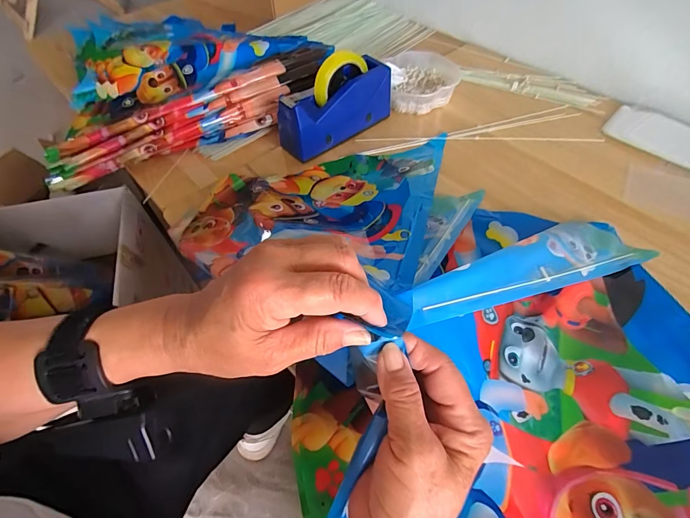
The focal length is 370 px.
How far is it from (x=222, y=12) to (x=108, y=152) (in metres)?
0.726

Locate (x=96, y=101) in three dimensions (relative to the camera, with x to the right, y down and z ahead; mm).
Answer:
(-497, -316, 732)

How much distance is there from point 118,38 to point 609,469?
1.102 m

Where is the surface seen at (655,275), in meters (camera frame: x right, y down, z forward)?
(0.407, 0.021, 0.479)

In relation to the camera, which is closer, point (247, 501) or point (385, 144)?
point (385, 144)

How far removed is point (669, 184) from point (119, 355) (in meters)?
0.741

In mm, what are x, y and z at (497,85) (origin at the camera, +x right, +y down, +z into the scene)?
(304, -344, 728)

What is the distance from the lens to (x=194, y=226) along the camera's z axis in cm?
51.7

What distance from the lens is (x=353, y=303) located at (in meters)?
0.192

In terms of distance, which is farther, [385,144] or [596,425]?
[385,144]

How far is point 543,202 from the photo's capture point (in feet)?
1.847

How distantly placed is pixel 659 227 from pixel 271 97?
2.109ft

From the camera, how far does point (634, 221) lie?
528mm

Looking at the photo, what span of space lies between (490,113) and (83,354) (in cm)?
71.3

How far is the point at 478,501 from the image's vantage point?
0.995ft

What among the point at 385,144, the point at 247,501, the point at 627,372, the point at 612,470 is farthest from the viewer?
the point at 247,501

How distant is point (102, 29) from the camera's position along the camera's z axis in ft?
2.836

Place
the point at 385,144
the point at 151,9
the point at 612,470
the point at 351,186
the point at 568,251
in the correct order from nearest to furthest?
the point at 612,470, the point at 568,251, the point at 351,186, the point at 385,144, the point at 151,9

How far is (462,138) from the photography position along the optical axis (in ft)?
2.083

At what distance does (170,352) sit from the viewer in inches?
8.09

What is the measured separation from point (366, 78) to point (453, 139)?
0.181 metres

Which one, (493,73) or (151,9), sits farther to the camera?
(151,9)

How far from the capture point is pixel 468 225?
51.4 centimetres
